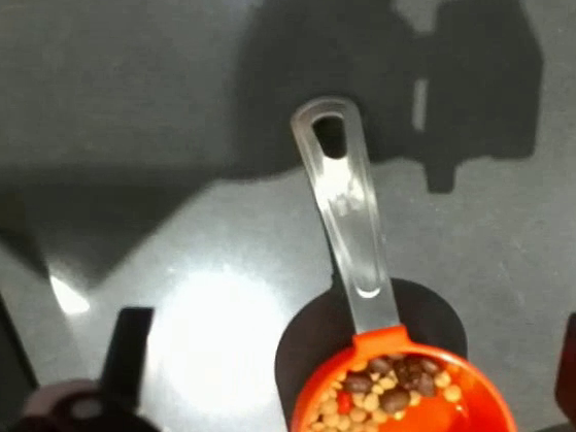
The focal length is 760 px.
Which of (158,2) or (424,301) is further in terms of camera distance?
(424,301)

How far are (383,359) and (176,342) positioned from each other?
6.6 centimetres

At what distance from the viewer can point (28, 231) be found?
227mm

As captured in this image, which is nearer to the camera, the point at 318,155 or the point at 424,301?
the point at 318,155

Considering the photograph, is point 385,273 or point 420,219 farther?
point 420,219

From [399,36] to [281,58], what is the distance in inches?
1.39

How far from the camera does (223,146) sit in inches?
9.07

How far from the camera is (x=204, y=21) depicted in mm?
224

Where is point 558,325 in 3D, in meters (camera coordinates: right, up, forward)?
(0.088, -0.036, 0.255)

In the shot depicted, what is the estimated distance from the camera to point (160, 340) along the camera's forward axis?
23.8 cm

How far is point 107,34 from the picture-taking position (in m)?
0.22

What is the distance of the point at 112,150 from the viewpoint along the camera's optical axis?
0.23 metres

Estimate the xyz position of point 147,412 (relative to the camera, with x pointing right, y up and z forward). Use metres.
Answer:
(-0.046, -0.065, 0.242)

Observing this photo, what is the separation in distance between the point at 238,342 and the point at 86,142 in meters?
0.08

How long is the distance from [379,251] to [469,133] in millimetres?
50

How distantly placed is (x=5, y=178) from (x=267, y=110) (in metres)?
0.08

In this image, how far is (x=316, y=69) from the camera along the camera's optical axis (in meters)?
0.23

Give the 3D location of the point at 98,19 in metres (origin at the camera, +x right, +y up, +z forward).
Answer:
(-0.055, 0.057, 0.220)

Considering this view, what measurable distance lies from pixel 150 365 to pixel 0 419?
5.4 centimetres

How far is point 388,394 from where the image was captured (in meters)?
0.24

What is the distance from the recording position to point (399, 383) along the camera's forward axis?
24.0 cm
